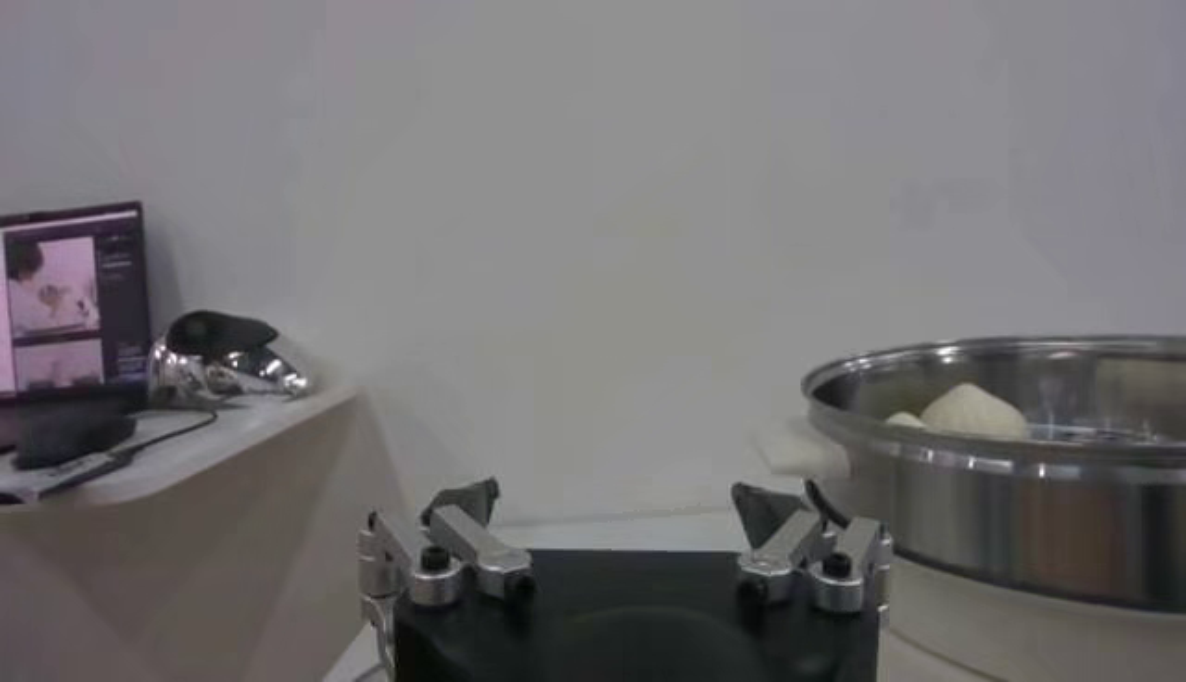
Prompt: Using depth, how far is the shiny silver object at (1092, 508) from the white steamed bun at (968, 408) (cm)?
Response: 21.3 centimetres.

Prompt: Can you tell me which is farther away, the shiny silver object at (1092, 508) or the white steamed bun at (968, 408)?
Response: The white steamed bun.

